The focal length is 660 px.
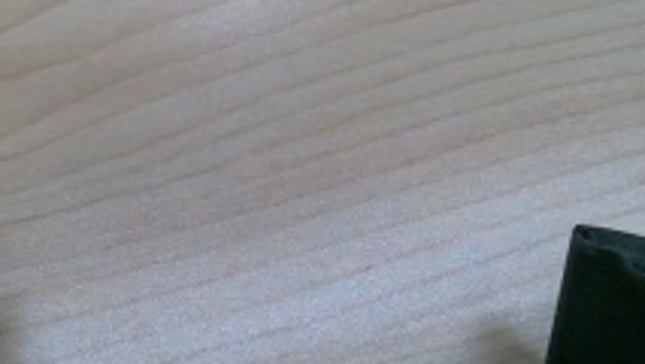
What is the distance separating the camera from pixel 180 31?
127mm

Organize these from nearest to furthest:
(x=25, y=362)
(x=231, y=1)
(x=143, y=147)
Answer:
(x=25, y=362), (x=143, y=147), (x=231, y=1)

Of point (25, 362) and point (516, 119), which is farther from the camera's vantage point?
point (516, 119)

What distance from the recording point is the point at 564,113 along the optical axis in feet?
0.427

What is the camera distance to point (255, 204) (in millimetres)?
110

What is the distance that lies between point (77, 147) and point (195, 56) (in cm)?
2.9

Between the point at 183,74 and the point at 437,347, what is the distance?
0.214 feet

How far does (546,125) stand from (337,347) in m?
0.058

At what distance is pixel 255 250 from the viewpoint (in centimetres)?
10.6

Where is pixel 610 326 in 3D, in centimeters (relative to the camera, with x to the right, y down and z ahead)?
(3.1, 1.6, 7.9)

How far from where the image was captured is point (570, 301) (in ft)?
0.280

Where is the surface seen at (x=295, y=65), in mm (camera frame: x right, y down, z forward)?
(-6, -22, 127)

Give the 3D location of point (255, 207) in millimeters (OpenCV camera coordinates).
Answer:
(-11, 4, 110)

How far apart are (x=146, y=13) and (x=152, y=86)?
1.8cm

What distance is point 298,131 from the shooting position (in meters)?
0.119

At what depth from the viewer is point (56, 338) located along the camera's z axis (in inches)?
3.66

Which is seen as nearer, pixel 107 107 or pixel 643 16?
pixel 107 107

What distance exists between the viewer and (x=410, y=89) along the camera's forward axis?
128 mm

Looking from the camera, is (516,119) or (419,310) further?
(516,119)

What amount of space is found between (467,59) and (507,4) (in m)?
0.017

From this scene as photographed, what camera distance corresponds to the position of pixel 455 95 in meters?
0.129

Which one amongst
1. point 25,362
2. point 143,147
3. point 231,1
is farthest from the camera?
point 231,1
